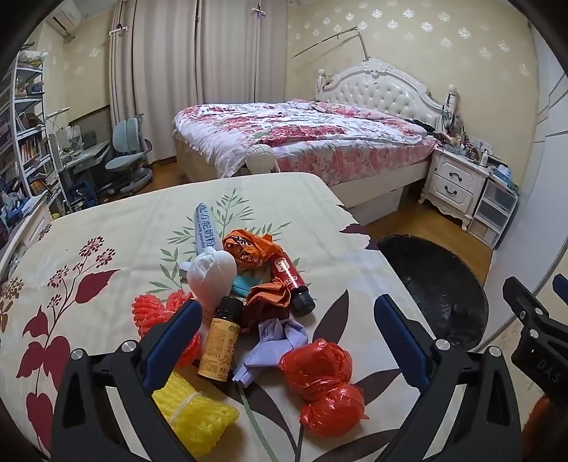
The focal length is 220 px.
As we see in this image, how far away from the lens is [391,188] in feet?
4.310

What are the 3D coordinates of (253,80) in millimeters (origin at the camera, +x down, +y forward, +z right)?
(-2258, 2492, -455)

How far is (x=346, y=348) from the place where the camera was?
17.2 cm

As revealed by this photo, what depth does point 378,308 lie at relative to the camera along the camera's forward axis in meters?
0.108

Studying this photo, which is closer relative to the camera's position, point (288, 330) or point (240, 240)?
point (288, 330)

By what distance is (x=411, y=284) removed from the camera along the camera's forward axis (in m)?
0.411

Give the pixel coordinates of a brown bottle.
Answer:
(219, 340)

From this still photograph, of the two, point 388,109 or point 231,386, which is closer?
point 231,386

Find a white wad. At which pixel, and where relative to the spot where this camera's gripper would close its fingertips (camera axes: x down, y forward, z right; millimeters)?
(211, 274), offset (-5, 44, -62)

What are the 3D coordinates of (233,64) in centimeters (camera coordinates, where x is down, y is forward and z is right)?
(-235.7, 219.1, -70.5)

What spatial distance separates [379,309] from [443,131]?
2270mm

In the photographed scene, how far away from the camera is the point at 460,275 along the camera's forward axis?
0.340m

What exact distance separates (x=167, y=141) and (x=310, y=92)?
2.175 meters

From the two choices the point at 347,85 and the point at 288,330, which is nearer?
the point at 288,330

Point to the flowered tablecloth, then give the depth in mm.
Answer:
(107,227), 306 mm

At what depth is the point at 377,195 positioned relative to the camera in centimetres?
124.0

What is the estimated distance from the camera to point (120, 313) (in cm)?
17.9

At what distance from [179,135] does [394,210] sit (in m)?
1.816

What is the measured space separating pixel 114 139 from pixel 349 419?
281.2 cm

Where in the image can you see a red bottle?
(291, 280)

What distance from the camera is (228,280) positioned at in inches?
7.38
